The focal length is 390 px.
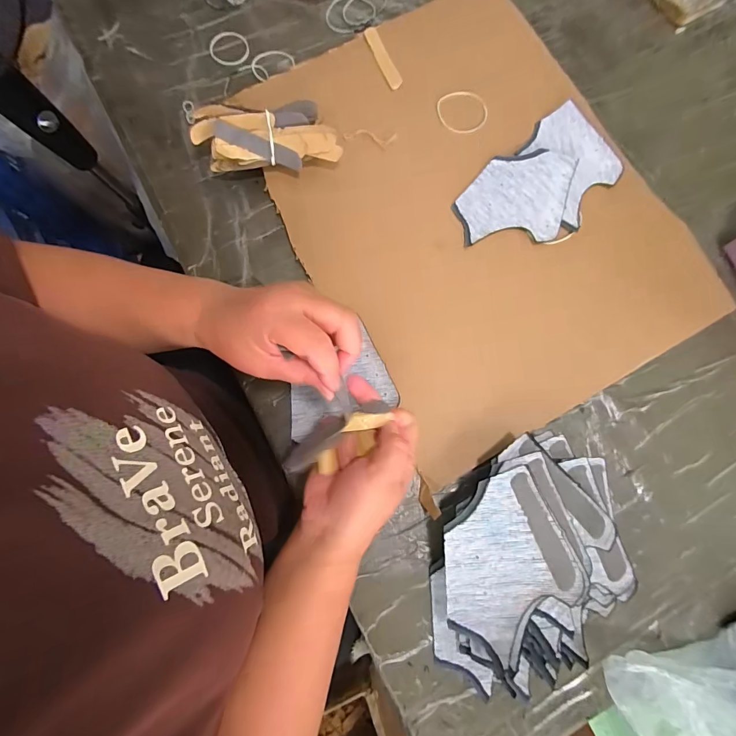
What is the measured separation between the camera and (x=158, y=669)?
0.188m

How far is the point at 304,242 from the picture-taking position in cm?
41.0

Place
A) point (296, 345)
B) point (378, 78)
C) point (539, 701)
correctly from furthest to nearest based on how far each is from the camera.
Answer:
point (378, 78)
point (539, 701)
point (296, 345)

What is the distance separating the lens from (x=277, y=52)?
45.6cm

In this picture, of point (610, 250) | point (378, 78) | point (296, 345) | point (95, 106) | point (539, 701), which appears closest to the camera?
point (296, 345)

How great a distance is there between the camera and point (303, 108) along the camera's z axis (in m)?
0.384

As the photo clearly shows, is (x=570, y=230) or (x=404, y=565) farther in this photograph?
(x=570, y=230)

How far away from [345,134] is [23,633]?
46.7 centimetres

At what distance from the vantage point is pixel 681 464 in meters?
0.366

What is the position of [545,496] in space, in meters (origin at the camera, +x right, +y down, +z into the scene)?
(0.148, 0.107, 0.323)

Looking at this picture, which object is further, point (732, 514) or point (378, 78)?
point (378, 78)

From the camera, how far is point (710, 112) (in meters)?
0.444

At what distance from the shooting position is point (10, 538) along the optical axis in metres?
0.174

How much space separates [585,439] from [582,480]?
0.063m

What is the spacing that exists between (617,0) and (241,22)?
1.512 ft

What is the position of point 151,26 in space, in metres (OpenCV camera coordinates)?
(-0.260, -0.410, 0.466)

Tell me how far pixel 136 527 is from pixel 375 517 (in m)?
0.149

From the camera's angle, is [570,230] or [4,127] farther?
[4,127]

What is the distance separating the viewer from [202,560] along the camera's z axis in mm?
229

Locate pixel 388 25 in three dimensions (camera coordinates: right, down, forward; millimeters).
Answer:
(24, -408, 461)

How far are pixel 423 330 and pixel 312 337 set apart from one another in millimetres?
170

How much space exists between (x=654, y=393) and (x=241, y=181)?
1.583 feet

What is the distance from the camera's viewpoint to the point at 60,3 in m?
0.465
